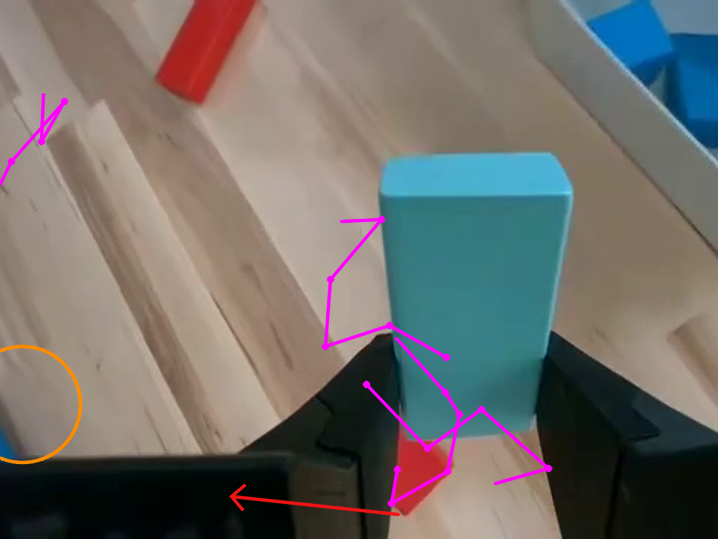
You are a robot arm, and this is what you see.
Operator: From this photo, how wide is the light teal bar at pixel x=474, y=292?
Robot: ~2.9cm
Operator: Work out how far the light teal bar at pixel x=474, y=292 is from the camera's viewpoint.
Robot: ~8.4cm
